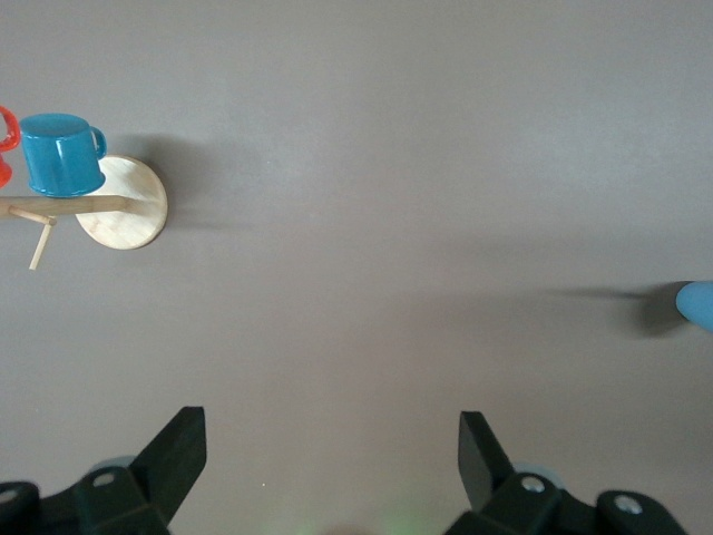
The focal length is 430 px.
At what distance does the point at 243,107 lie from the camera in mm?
590

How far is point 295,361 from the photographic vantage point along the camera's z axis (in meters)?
0.657

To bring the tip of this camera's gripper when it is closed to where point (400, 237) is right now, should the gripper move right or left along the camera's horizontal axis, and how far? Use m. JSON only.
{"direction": "right", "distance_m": 0.068}

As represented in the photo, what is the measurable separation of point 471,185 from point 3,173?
1.703 ft

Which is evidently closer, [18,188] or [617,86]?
[617,86]

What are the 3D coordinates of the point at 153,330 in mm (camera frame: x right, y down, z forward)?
(-315, 88, 653)

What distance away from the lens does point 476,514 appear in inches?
3.56

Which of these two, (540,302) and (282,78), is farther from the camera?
(540,302)

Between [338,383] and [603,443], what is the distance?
1.398 feet

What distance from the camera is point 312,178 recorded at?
0.606m

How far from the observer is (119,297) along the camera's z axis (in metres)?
0.645

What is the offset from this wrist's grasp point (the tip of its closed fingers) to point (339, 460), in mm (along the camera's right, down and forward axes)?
(-23, 239, 523)

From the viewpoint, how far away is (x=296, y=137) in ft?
1.954

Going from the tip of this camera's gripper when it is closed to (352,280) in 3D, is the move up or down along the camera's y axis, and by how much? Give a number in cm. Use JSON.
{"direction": "up", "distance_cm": 5.1}

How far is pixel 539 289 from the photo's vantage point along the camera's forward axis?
62.8 centimetres

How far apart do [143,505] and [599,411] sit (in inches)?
28.54

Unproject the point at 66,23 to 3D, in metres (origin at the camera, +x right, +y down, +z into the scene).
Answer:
(-0.394, -0.333, 0.575)

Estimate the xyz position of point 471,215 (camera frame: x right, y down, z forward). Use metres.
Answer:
(0.158, -0.080, 0.611)

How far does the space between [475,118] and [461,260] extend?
19.5 centimetres

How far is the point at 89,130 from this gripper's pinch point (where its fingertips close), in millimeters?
477

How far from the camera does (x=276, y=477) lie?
695 mm

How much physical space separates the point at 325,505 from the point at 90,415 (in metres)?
0.404

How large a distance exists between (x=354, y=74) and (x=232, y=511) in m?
0.705

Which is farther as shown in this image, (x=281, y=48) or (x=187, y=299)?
(x=187, y=299)

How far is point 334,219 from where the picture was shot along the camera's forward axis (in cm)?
61.5
